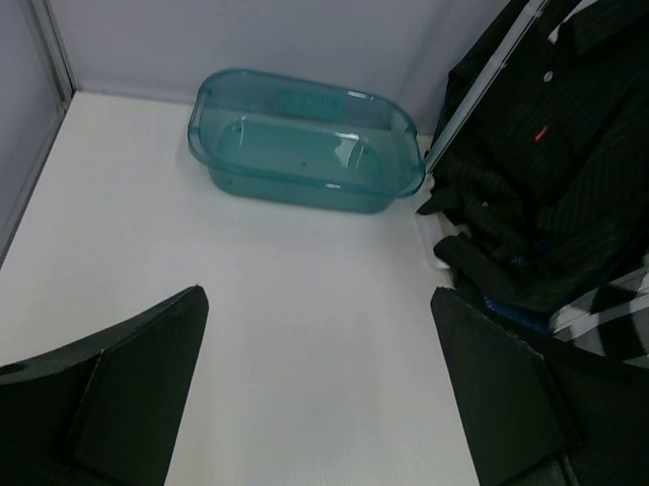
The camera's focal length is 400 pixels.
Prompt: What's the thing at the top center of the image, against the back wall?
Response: A translucent teal plastic tub

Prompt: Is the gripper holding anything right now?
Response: No, the jaws are open with nothing between them.

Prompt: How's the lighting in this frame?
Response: It's fairly dim, with the dark areas on the right and at the bottom losing detail.

Prompt: Tell me the distance between the camera and the teal tub at x=294, y=187.
Response: 22.7 inches, roughly.

Prompt: Estimate depth: the surface at x=147, y=191.
Response: It's roughly 23.0 inches from the lens.

